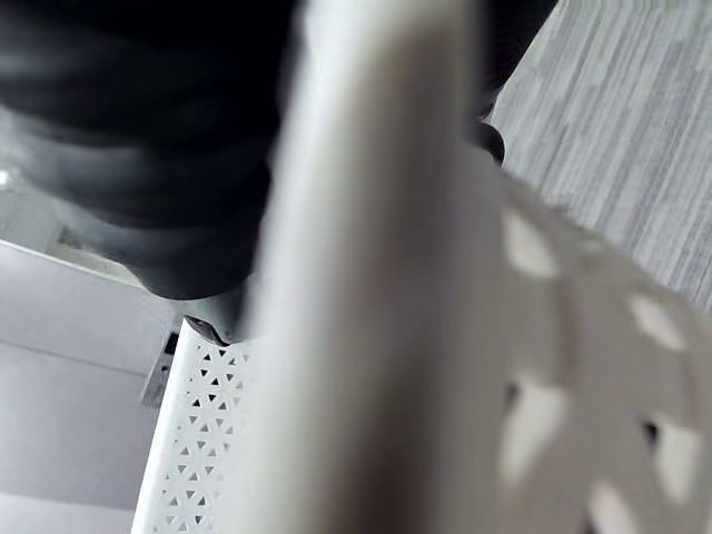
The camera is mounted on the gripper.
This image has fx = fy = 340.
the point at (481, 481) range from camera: 9 centimetres
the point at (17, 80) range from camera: 6 centimetres
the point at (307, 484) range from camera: 8 centimetres
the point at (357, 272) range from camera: 9 centimetres
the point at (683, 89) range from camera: 68 centimetres
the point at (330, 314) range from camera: 9 centimetres
